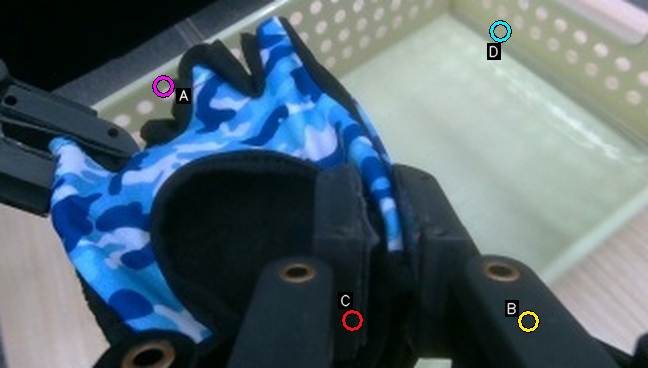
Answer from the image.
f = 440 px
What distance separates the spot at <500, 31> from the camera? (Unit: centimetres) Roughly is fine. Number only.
32

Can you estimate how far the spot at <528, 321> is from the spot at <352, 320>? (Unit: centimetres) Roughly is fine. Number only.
3

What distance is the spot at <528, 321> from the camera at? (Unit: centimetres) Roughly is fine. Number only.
6

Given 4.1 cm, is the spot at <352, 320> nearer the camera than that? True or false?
False.

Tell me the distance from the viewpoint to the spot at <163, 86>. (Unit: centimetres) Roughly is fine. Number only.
26

